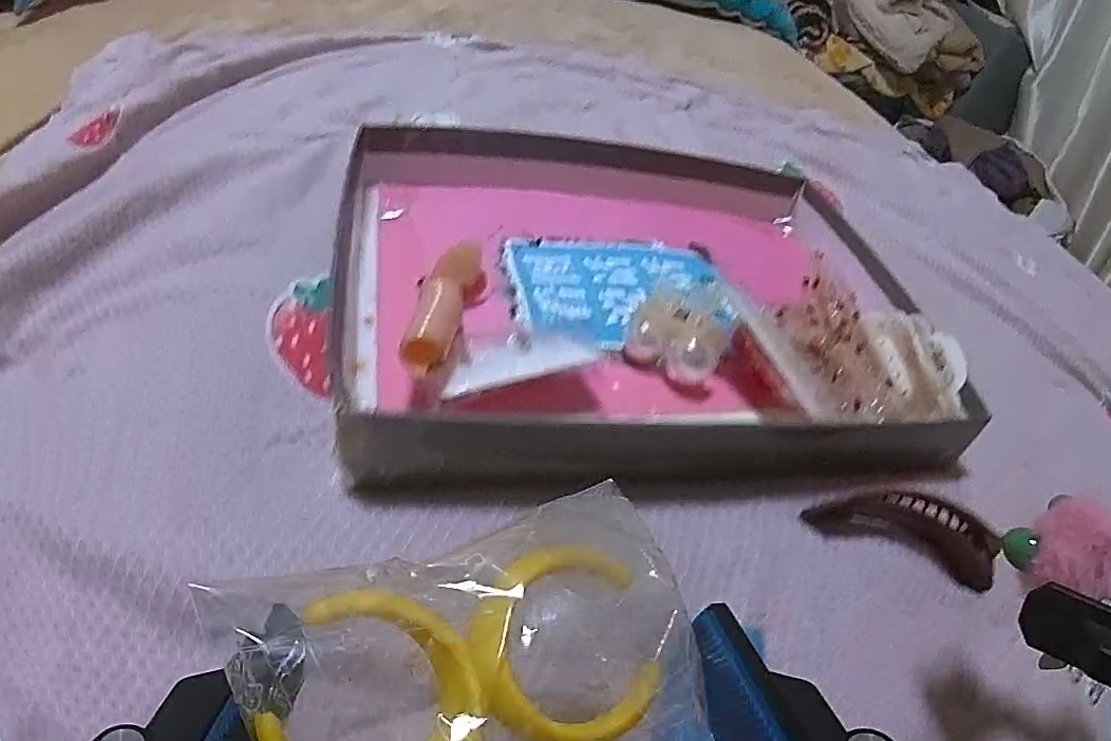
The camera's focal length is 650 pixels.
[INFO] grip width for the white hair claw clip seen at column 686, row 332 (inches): 1.7
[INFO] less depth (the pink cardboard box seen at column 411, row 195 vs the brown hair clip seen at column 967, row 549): brown hair clip
